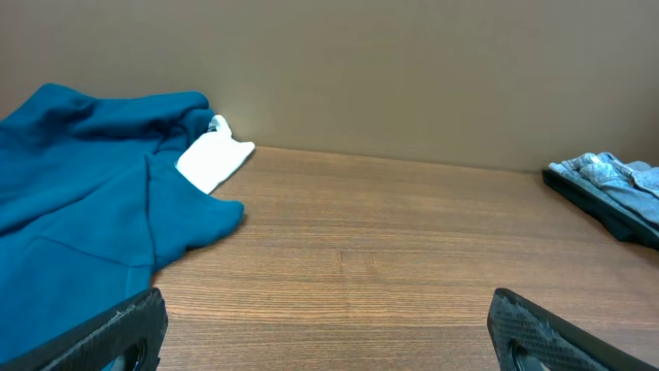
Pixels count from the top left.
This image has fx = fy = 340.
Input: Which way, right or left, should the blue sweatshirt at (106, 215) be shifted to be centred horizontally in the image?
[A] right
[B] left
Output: A
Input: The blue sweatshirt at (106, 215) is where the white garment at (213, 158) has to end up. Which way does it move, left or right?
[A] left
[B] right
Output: A
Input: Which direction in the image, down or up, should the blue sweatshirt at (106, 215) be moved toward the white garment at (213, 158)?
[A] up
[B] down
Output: A
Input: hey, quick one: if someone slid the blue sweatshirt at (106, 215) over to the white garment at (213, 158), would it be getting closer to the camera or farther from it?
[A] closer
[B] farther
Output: B
